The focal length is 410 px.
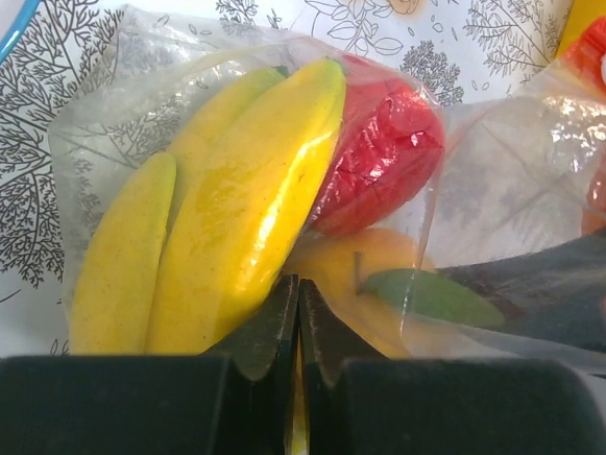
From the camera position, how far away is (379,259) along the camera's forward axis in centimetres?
15.2

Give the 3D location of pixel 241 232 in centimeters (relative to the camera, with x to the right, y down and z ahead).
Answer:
(-1.7, 0.1, 11.2)

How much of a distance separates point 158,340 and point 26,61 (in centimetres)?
9.8

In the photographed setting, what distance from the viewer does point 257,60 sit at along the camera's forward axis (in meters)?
0.170

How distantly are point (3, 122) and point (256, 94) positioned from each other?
8.1cm

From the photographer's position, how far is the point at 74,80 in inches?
5.42

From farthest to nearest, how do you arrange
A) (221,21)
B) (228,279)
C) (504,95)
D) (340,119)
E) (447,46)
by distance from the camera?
(504,95) → (447,46) → (221,21) → (340,119) → (228,279)

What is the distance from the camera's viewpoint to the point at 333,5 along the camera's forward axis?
7.42 inches

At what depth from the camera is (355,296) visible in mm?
146

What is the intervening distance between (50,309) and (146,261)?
0.187ft

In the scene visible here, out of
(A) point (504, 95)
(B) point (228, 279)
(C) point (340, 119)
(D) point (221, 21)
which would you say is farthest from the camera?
(A) point (504, 95)

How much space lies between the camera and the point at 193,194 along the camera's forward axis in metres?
0.120

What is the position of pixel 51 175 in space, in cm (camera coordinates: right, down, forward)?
(-8.6, -1.8, 13.9)

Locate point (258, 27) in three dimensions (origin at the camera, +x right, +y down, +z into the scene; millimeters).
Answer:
(-19, -83, 170)

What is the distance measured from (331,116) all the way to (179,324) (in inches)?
2.97

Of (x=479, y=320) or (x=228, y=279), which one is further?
(x=479, y=320)

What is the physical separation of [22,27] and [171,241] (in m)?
0.068

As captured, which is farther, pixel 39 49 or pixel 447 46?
pixel 447 46

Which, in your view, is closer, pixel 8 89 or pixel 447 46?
pixel 8 89

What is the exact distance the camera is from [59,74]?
5.31 inches

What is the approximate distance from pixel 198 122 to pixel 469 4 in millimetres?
193

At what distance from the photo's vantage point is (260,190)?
4.51 inches

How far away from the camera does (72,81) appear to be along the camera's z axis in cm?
13.7
